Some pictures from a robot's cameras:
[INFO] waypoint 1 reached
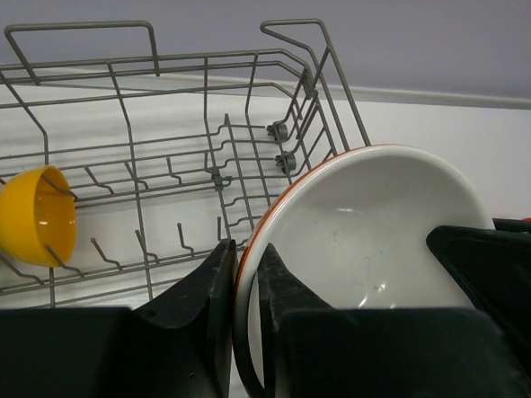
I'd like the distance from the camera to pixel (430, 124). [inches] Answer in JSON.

{"result_in": 24.9}

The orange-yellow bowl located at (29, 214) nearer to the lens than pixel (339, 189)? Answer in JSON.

{"result": false}

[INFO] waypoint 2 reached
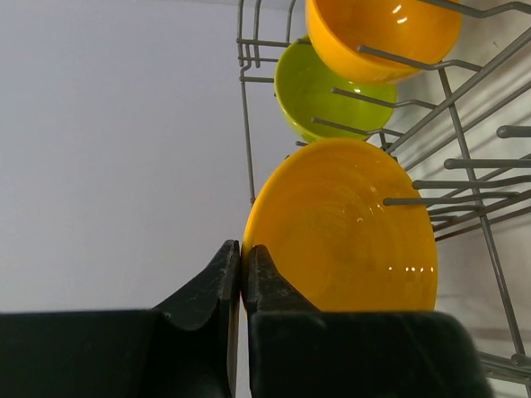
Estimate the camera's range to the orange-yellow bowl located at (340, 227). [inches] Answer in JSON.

{"result_in": 7.4}

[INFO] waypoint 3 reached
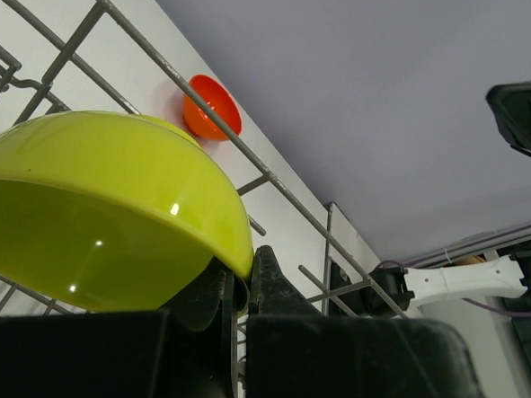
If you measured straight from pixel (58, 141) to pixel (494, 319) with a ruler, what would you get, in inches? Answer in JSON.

{"result_in": 107.3}

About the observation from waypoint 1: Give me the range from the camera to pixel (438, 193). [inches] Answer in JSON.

{"result_in": 5.6}

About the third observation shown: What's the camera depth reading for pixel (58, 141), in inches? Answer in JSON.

{"result_in": 3.7}

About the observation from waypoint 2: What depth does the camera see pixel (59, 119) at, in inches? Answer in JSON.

{"result_in": 19.0}

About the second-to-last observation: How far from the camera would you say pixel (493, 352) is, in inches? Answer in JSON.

{"result_in": 10.1}

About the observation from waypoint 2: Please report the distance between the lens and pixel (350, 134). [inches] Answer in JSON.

{"result_in": 12.2}

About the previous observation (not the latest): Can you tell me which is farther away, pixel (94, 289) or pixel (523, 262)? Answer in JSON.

{"result": "pixel (94, 289)"}

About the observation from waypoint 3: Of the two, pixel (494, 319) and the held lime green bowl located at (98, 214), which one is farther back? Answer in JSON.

{"result": "pixel (494, 319)"}

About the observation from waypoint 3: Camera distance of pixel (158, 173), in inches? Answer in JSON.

{"result_in": 3.9}

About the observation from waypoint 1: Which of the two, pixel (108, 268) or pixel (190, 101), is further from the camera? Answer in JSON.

{"result": "pixel (190, 101)"}

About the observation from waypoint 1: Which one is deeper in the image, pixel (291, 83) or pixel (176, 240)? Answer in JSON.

{"result": "pixel (291, 83)"}

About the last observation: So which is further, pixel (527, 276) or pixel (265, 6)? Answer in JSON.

{"result": "pixel (265, 6)"}

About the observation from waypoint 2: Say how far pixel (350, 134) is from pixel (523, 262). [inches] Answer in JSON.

{"result_in": 6.3}

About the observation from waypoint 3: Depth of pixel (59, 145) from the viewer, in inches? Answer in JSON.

{"result_in": 3.6}

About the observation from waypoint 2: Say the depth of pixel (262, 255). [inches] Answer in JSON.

{"result_in": 4.8}

